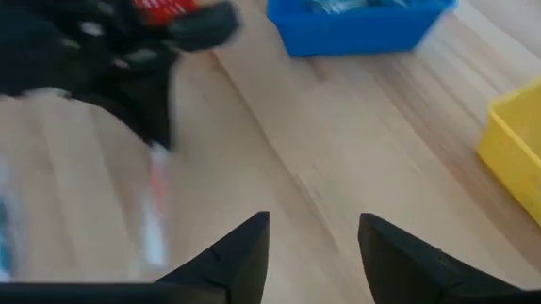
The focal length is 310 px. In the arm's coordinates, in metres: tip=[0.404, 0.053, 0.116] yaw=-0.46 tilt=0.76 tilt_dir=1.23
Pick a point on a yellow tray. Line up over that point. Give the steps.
Yellow tray: pixel (540, 121)
Going straight down, the gripper lands at: (325, 260)
Gap right in the picture ≈ 0.180 m
Gap up in the picture ≈ 0.108 m
Picture right, in the arm's axes = (cos(yaw), sin(yaw)) = (cos(-0.46), sin(-0.46)) = (0.896, -0.444)
Picture up, in the arm's axes = (-sin(yaw), cos(yaw)) = (0.444, 0.896)
Move = gap right * picture right + gap up * picture up = 0.180 * (0.896, -0.444) + 0.108 * (0.444, 0.896) = (0.209, 0.017) m
Goal = tip + move = (0.404, 0.053) + (0.209, 0.017) = (0.613, 0.070) m
Distance to move = sqrt(0.209^2 + 0.017^2) = 0.210 m
Already lined up (within 0.02 m)? 0.210 >= 0.02, so no
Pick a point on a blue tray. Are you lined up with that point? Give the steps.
Blue tray: pixel (385, 28)
Going straight down, the gripper lands at: (325, 260)
Gap right in the picture ≈ 0.058 m
Gap up in the picture ≈ 0.189 m
Picture right, in the arm's axes = (cos(yaw), sin(yaw)) = (cos(-0.46), sin(-0.46)) = (0.896, -0.444)
Picture up, in the arm's axes = (-sin(yaw), cos(yaw)) = (0.444, 0.896)
Move = gap right * picture right + gap up * picture up = 0.058 * (0.896, -0.444) + 0.189 * (0.444, 0.896) = (0.136, 0.144) m
Goal = tip + move = (0.404, 0.053) + (0.136, 0.144) = (0.540, 0.197) m
Distance to move = sqrt(0.136^2 + 0.144^2) = 0.198 m
Lined up (within 0.02 m)? 0.198 >= 0.02, so no
